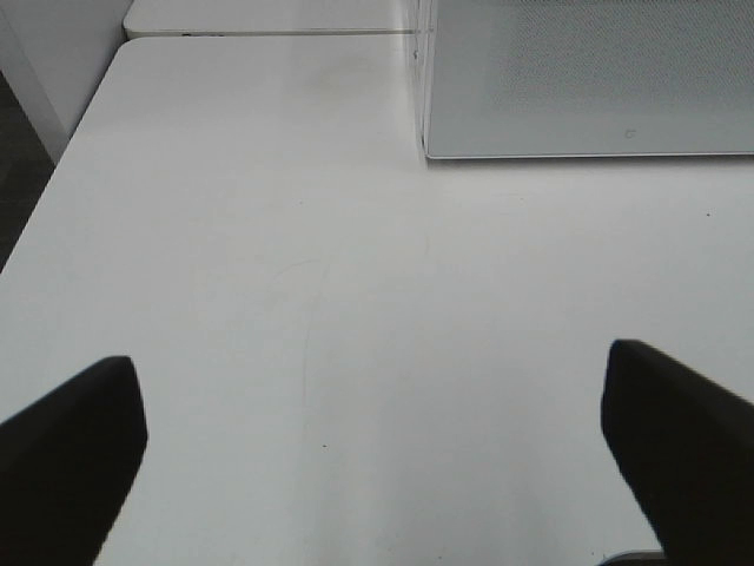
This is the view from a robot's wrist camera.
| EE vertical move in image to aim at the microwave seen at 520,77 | up |
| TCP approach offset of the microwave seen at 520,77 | 15.2 inches |
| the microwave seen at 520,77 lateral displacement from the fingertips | right: 4.8 inches |
